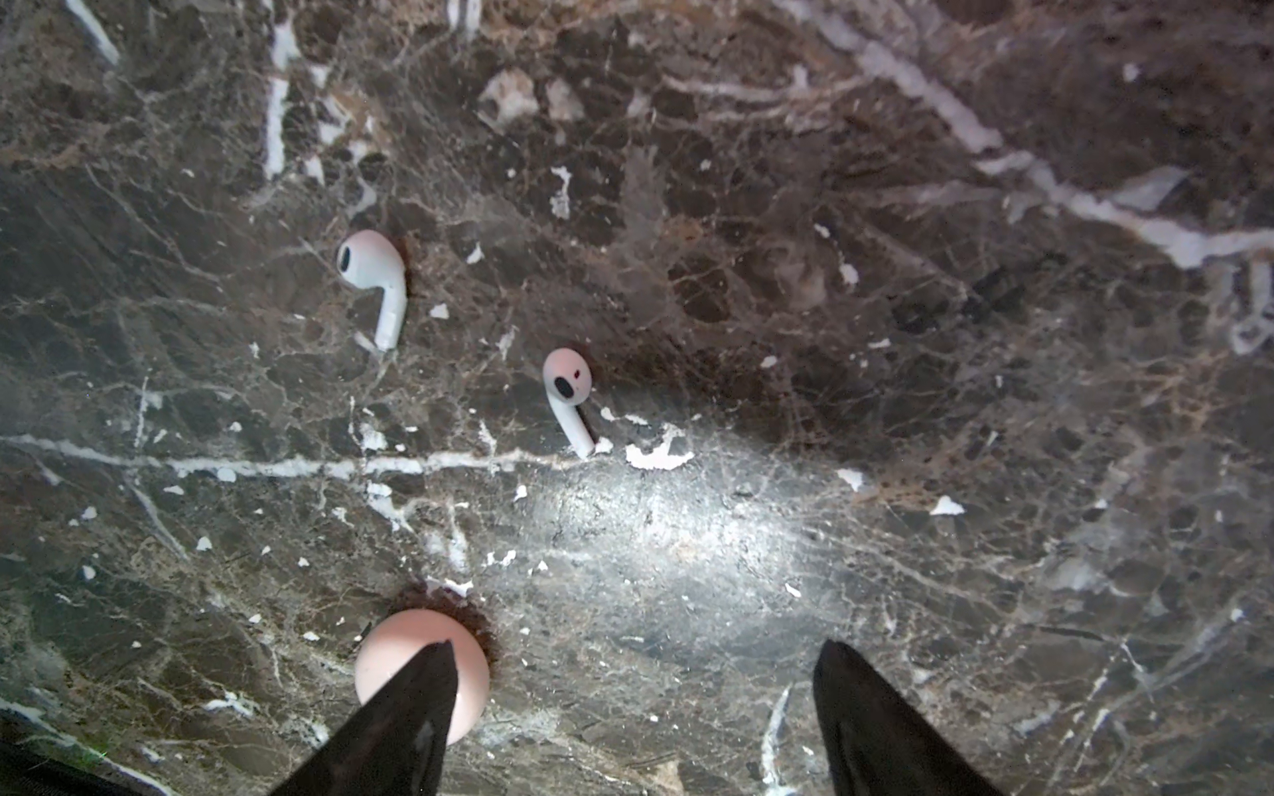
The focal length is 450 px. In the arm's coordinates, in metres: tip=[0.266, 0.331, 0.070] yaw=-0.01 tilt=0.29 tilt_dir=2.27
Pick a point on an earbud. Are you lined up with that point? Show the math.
Earbud: at (369, 261)
Spot straight below the gripper: (658, 532)
Error right in the image ≈ -0.080 m
Error up in the image ≈ 0.080 m
Image right, in the arm's axes = (cos(yaw), sin(yaw)) = (cos(-0.01), sin(-0.01)) = (1.000, -0.010)
Image up, in the arm's axes = (-sin(yaw), cos(yaw)) = (0.010, 1.000)
Move = error right · image right + error up · image up = -0.080 · (1.000, -0.010) + 0.080 · (0.010, 1.000) = (-0.079, 0.081) m
Goal = tip + move = (0.266, 0.331) + (-0.079, 0.081) = (0.187, 0.412) m
Length of the move = √((-0.079)² + 0.081²) = 0.113 m
Lined up (within 0.02 m)? 0.113 ≥ 0.02, so no
